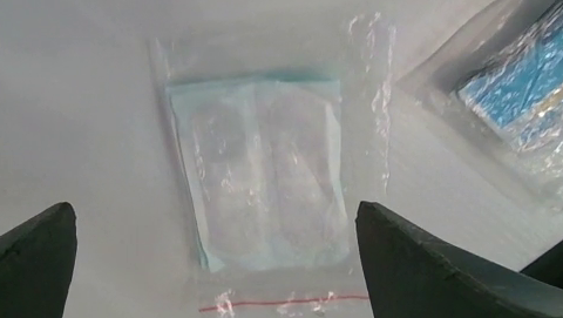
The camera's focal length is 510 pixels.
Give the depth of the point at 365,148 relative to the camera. The point at 365,148 is at a depth of 21.2cm.
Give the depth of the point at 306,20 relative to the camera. The point at 306,20 is at a depth of 18.8cm.
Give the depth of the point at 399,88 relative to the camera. The point at 399,88 is at a depth of 20.1cm.
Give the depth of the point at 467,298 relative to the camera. The point at 467,298 is at a depth of 8.7cm.
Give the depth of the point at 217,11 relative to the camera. The point at 217,11 is at a depth of 18.4cm.
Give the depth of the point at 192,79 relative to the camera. The point at 192,79 is at a depth of 19.6cm.
